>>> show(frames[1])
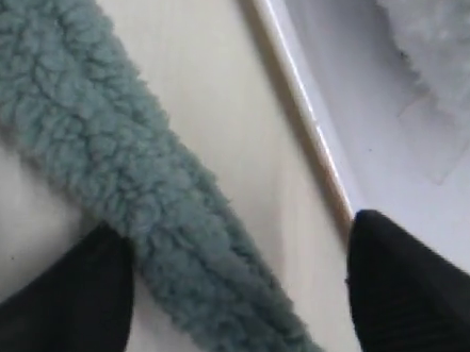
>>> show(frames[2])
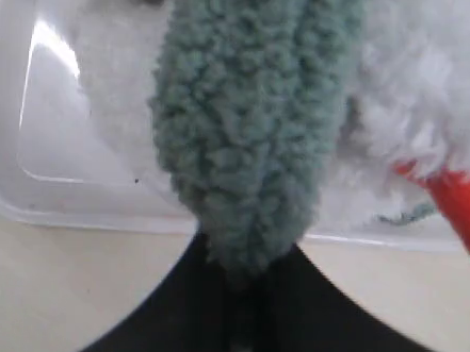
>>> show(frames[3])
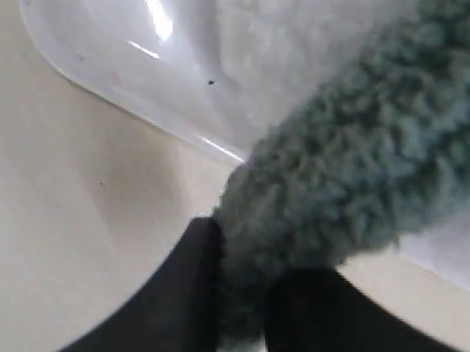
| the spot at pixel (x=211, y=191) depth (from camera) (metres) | 0.202 |
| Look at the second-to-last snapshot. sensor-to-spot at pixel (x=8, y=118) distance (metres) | 0.234 |
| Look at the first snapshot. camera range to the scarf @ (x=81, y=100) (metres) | 0.109 |
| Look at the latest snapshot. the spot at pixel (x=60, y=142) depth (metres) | 0.181 |
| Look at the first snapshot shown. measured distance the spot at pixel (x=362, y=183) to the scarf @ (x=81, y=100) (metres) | 0.093 |
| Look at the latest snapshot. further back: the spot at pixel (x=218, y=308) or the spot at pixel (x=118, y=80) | spot at pixel (x=118, y=80) |
